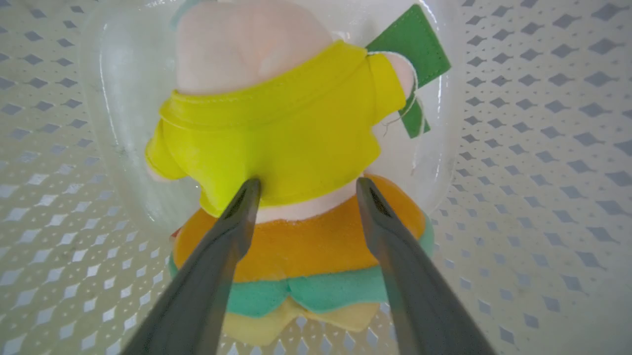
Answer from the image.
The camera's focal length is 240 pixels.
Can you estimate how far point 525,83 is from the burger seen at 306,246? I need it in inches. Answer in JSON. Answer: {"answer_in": 5.5}
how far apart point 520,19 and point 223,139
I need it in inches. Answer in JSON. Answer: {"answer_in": 6.2}
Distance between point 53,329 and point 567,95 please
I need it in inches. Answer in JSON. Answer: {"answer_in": 10.5}
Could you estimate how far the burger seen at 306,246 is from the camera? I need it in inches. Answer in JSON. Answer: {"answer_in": 4.3}
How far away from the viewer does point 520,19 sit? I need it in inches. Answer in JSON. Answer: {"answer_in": 4.5}
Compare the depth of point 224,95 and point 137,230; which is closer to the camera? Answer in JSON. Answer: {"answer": "point 224,95"}
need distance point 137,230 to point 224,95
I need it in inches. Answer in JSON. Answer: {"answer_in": 5.4}
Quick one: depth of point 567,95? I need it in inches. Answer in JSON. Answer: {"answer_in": 4.0}
